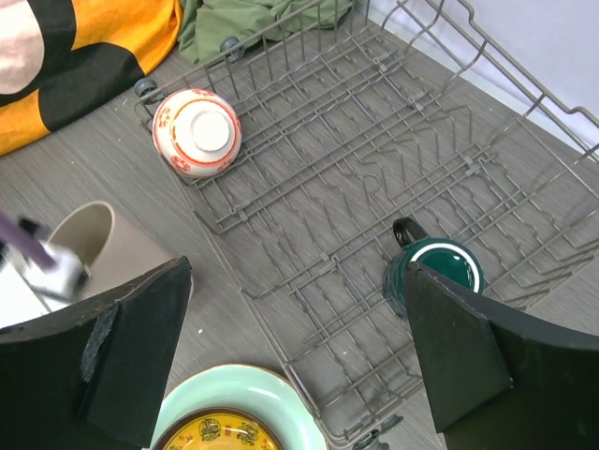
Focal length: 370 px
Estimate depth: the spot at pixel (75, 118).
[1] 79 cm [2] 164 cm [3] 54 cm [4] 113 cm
[3] 54 cm
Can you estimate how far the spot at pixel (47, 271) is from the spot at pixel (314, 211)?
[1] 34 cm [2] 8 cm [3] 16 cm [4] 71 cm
[1] 34 cm
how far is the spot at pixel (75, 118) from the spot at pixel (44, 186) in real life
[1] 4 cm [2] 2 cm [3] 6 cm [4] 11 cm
[4] 11 cm
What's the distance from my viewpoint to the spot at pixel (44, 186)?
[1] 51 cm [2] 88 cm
[1] 51 cm
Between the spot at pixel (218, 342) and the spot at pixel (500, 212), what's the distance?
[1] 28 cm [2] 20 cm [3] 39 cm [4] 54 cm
[3] 39 cm
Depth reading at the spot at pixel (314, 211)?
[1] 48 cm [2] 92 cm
[1] 48 cm
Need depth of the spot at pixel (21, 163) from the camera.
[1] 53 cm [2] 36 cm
[1] 53 cm
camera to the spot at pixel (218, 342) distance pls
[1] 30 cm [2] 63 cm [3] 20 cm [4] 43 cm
[4] 43 cm
